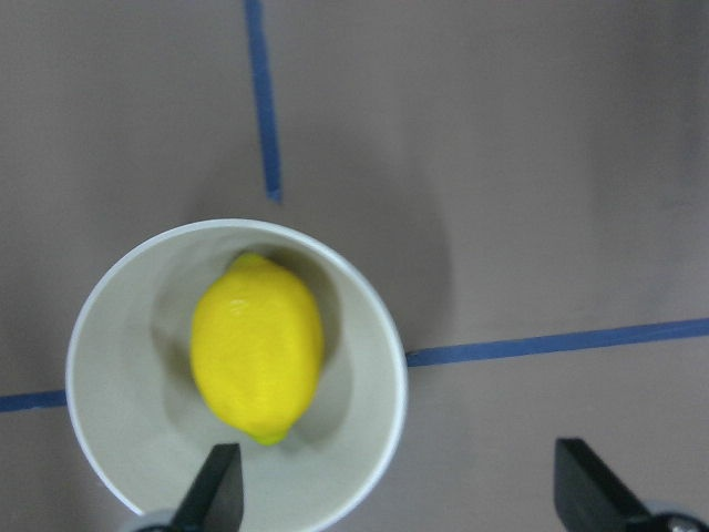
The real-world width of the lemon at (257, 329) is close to 6.8 cm.
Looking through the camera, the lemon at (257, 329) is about 23.4 cm away.
